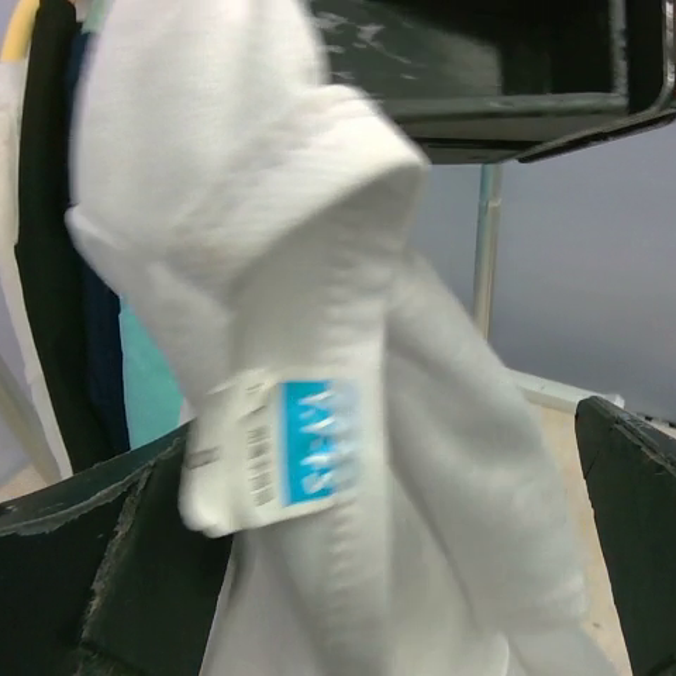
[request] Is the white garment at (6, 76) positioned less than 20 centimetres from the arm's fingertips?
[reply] nope
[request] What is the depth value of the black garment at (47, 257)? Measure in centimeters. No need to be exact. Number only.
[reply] 24
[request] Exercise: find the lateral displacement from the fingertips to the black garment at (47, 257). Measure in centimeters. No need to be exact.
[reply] 16 to the left
